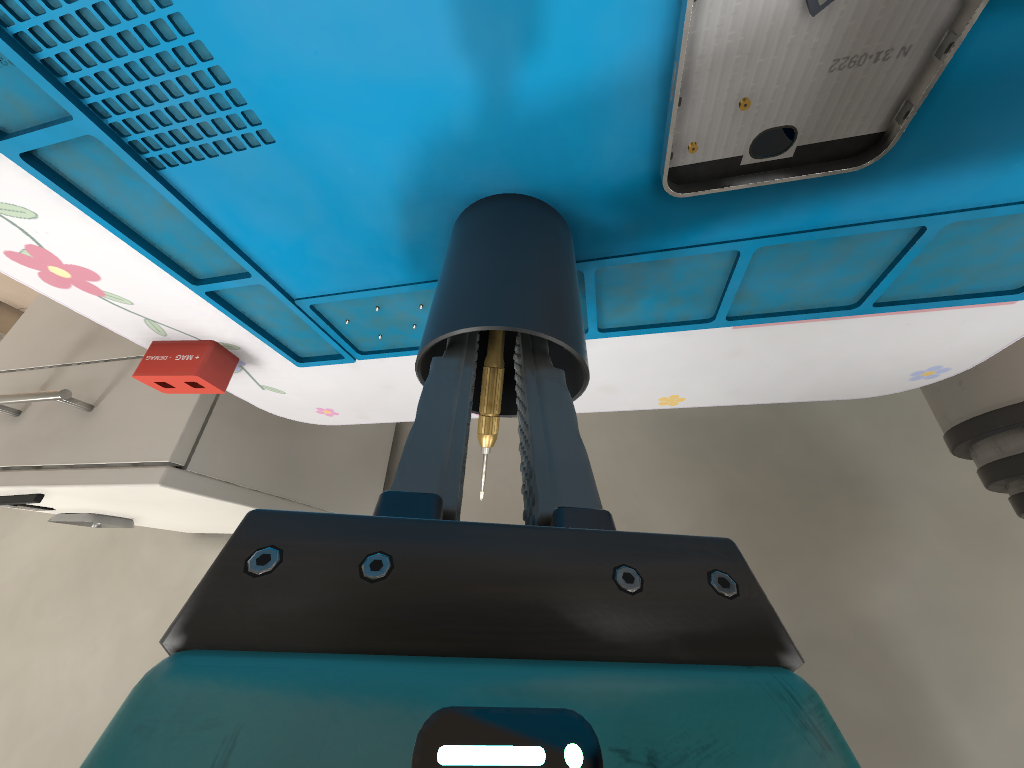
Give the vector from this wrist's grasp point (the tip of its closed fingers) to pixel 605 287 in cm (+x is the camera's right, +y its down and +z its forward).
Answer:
(5.9, -3.4, 4.6)

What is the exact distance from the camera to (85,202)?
0.174 meters

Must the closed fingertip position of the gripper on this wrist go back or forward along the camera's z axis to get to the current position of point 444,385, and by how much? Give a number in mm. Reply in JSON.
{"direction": "back", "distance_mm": 54}

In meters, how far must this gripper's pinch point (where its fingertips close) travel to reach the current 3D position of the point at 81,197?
0.199

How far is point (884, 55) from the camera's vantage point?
4.57 inches

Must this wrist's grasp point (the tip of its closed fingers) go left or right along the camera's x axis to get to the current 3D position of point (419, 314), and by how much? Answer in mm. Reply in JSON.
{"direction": "left", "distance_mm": 52}

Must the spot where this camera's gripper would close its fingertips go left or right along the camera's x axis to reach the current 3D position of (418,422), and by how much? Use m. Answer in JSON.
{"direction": "left", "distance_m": 0.018}

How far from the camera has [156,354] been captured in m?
0.278

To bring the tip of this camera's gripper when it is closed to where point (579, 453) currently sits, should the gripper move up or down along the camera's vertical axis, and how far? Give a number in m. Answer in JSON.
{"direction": "down", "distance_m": 0.037}

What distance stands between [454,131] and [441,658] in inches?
6.26

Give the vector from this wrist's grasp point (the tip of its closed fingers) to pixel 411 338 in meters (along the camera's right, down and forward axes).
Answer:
(-0.064, -0.012, 0.099)

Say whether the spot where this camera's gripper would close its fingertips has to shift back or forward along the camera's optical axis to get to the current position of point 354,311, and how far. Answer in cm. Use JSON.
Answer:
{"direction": "forward", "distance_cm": 7.5}

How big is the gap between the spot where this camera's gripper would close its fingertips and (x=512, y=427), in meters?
0.654

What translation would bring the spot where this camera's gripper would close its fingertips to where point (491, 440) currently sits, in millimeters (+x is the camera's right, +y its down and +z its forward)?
(-3, 45, 2)

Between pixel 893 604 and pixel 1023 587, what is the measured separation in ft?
0.538

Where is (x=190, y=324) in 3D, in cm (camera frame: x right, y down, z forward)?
(-22.2, -4.1, 26.4)

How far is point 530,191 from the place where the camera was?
16.2cm

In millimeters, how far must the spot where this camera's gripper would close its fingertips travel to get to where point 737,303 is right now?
149

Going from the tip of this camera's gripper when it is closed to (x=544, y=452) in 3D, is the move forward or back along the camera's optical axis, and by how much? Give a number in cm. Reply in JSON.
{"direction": "back", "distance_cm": 7.2}

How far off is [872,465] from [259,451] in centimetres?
94.8
